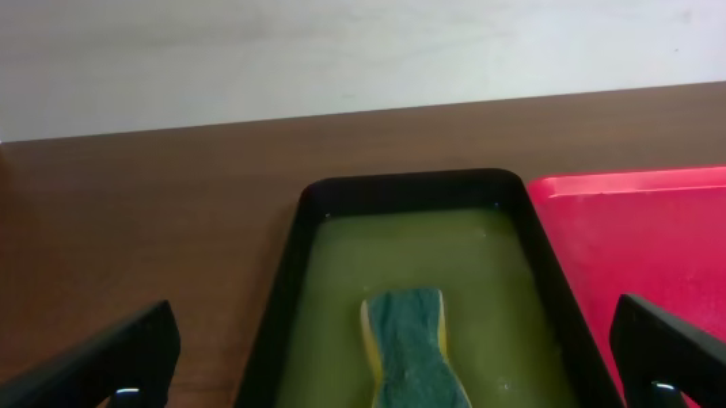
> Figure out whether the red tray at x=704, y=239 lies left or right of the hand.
right
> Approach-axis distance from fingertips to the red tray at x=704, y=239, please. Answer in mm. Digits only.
220
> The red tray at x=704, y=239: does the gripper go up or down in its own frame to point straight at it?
down
